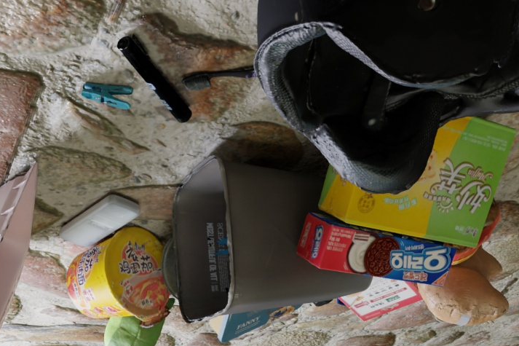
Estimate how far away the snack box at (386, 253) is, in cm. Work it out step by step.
Edges: (300, 235), (448, 272)
Physical span across the view ≈ 19.0 cm
Span in the image = √((448 − 300)² + (272 − 235)²) = 153 px
Focal length ≈ 670 px
Distance = focal length × physical span / span in the image = 670 × 19.0 / 153 = 83.2 cm
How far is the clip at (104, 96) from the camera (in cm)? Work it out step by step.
Edges: (83, 86), (132, 93)
Physical span across the view ≈ 5.5 cm
Span in the image = √((132 − 83)² + (93 − 86)²) = 49 px
Distance = focal length × physical span / span in the image = 670 × 5.5 / 49 = 75.2 cm
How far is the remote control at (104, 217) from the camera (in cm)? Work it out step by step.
Edges: (69, 241), (132, 199)
Physical span across the view ≈ 11.1 cm
Span in the image = √((132 − 69)² + (241 − 199)²) = 76 px
Distance = focal length × physical span / span in the image = 670 × 11.1 / 76 = 97.9 cm
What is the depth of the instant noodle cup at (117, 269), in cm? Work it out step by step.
Edges: (68, 291), (169, 292)
Physical span across the view ≈ 15.6 cm
Span in the image = √((169 − 68)² + (292 − 291)²) = 101 px
Distance = focal length × physical span / span in the image = 670 × 15.6 / 101 = 103.5 cm
